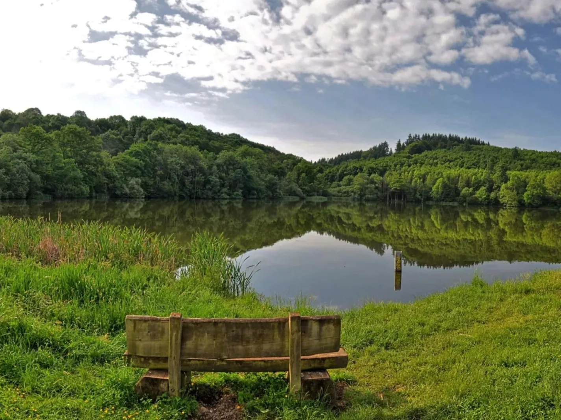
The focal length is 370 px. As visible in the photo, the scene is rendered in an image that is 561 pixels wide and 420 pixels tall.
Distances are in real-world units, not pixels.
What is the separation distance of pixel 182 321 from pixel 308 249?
16759 mm

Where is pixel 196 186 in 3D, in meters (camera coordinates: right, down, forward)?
(-16.09, -4.53, 71.53)

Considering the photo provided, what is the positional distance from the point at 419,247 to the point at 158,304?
17.7 meters

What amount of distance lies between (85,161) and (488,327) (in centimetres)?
5811

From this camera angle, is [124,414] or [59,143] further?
[59,143]

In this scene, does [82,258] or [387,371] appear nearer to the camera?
[387,371]

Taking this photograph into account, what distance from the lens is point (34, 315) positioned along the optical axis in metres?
5.28

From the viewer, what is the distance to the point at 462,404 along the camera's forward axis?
3.73 metres

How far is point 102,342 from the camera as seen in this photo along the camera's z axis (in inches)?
186

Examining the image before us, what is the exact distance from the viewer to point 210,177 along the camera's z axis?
7267 cm

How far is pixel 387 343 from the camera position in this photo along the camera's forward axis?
5.95 meters

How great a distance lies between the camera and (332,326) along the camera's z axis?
3.63m

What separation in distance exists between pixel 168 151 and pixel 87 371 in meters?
69.9

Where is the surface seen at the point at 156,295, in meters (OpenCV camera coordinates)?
(-2.32, 1.60, 7.00)

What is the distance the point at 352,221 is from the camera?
38.3 meters

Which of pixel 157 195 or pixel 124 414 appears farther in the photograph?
pixel 157 195

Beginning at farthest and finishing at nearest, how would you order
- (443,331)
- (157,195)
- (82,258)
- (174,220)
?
(157,195)
(174,220)
(82,258)
(443,331)

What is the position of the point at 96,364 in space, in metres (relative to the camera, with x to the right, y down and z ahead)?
(-2.13, 1.79, 4.32)

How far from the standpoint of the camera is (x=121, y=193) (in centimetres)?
5848

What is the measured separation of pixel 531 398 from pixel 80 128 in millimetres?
62028

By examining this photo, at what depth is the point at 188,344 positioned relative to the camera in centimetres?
342

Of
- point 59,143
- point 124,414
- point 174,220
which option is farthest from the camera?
point 59,143

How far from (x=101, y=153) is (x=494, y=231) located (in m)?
52.5
